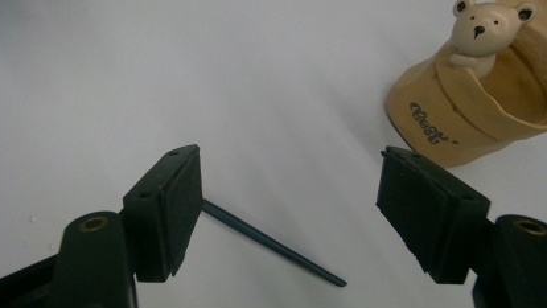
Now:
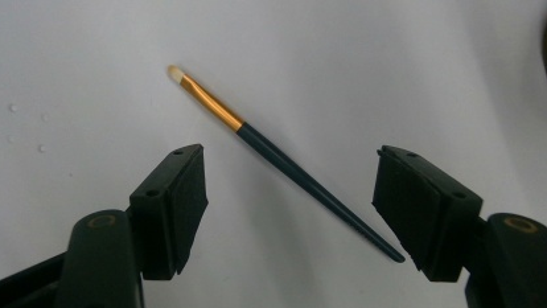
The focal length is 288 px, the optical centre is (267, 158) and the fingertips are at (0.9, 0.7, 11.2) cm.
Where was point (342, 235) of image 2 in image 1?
[292, 273]
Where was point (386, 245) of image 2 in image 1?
[329, 274]
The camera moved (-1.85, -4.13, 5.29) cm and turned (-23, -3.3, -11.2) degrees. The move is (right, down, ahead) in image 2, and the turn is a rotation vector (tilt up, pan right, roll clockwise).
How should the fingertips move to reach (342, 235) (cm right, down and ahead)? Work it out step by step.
In image 1: (292, 273)
Lens distortion: small
With the camera's turn undone = (292, 273) rotated by (23, 3.3, 11.2) degrees = (296, 157)
Disparity in y = 157 - 235 = -78 px
Pixels from centre = 157 - 158 = -1 px
Depth = (focal length * move down - pixels from centre * move ahead) / disparity = (288 * (-4.13) - (-1) * 5.29) / (-78) = (-1189.44 - (-5.29)) / (-78) = -1184.15 / (-78) = 15.2 cm
Right of the camera = (x - centre x) * depth / focal length = (342 - 267) * 15.2 / 288 = 4.0 cm
Down from the camera = (y - centre y) * depth / focal length = (235 - 158) * 15.2 / 288 = 4.1 cm
From the fingertips = (right, down, depth) - fingertips = (4.0, 4.1, 15.2) - (0.9, 0.7, 11.2) = (3.1, 3.4, 4.0) cm
Would the fingertips close on that exact spot? no
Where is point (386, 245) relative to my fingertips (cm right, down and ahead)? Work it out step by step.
In image 1: (329, 274)
Lens distortion: small
With the camera's turn undone = (329, 274) rotated by (23, 3.3, 11.2) degrees = (330, 164)
Disparity in y = 164 - 245 = -81 px
Pixels from centre = 164 - 158 = 6 px
Depth = (focal length * move down - pixels from centre * move ahead) / disparity = (288 * (-4.13) - 6 * 5.29) / (-81) = (-1189.44 - 31.74) / (-81) = -1221.18 / (-81) = 15.1 cm
Right of the camera = (x - centre x) * depth / focal length = (386 - 267) * 15.1 / 288 = 6.2 cm
Down from the camera = (y - centre y) * depth / focal length = (245 - 158) * 15.1 / 288 = 4.6 cm
From the fingertips = (right, down, depth) - fingertips = (6.2, 4.6, 15.1) - (0.9, 0.7, 11.2) = (5.3, 3.9, 3.9) cm
Would the fingertips close on that exact spot? no
